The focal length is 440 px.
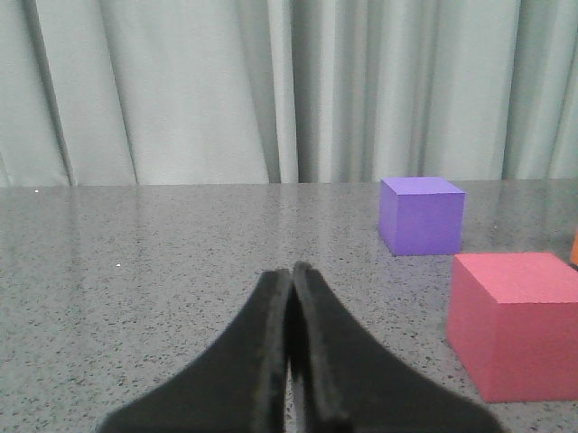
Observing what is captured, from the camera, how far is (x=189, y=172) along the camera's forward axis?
0.667 m

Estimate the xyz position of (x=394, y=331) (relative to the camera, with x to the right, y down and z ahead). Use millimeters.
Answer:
(69, 90, 295)

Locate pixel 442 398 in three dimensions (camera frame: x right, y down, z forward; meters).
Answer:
(0.022, 0.029, 0.063)

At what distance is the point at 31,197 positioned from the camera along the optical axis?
619mm

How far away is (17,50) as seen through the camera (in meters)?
0.602

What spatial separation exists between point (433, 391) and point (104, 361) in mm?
255

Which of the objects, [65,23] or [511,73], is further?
[511,73]

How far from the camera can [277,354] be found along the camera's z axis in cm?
8.3

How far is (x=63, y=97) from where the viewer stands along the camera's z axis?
617 millimetres

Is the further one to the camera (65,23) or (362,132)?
(362,132)

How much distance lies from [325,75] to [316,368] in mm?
594

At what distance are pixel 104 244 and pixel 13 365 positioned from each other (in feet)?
0.618

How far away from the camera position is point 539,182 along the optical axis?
65.5 centimetres

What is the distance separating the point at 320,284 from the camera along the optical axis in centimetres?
10.9

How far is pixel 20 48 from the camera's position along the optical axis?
1.976 ft

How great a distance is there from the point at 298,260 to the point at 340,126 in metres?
0.310

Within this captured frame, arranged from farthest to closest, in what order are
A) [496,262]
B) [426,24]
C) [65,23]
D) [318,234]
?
[426,24], [65,23], [318,234], [496,262]

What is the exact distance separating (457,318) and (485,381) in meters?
0.043

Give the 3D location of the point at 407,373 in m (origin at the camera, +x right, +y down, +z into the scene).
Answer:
(0.019, 0.028, 0.070)

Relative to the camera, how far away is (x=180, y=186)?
0.659m

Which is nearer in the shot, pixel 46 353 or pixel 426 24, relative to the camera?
pixel 46 353

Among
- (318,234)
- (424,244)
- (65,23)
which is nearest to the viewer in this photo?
(424,244)

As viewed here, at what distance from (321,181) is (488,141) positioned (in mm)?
253
